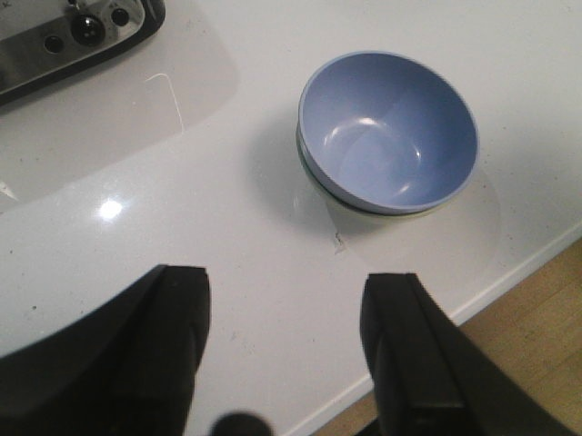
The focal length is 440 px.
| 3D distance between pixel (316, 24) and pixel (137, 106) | 8 inches |
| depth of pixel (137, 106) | 16 inches |
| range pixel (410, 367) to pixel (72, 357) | 2 inches |
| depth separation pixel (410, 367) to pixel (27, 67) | 12 inches |
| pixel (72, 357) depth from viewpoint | 3 inches |
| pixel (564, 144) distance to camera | 16 inches |
